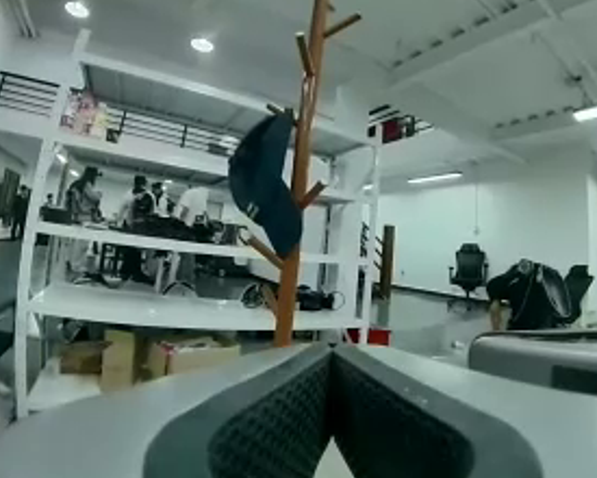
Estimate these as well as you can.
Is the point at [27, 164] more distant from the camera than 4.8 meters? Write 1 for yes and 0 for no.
1
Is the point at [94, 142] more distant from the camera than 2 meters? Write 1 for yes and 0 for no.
0
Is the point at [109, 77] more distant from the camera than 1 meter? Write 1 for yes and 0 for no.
1
